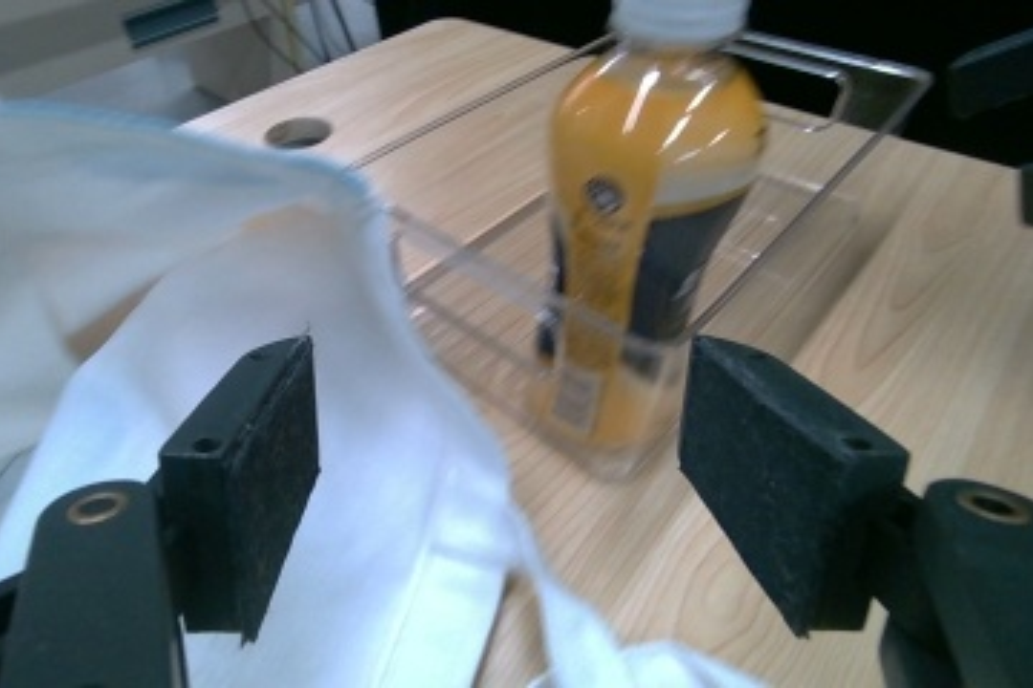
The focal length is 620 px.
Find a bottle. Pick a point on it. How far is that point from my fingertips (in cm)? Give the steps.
Where the fingertips would meet: pixel (493, 379), depth ≈ 11.2 cm
Bottle: pixel (658, 124), depth ≈ 15.3 cm
Ahead = object depth - fingertip depth = 15.3 - 11.2 = 4.1 cm
Right of the fingertips ≈ 4.5 cm
Down from the fingertips ≈ -6.1 cm
Distance = √(ahead² + right² + down²) = √(4.1² + 4.5² + (-6.1)²) = 8.6 cm
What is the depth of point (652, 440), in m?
0.254
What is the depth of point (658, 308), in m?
0.192
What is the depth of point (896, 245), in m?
0.334
